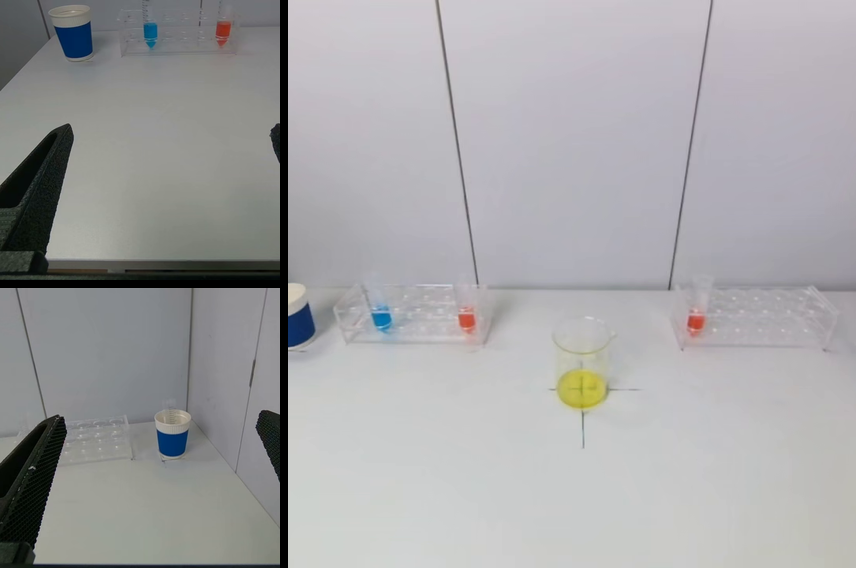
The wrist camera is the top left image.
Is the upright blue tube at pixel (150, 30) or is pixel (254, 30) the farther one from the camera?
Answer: Pixel (254, 30), it's more distant.
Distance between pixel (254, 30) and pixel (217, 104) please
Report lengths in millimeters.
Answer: It comes to 370 millimeters.
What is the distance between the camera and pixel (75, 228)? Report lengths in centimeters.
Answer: The camera is 23.8 centimeters from pixel (75, 228).
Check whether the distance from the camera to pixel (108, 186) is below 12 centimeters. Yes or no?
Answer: no
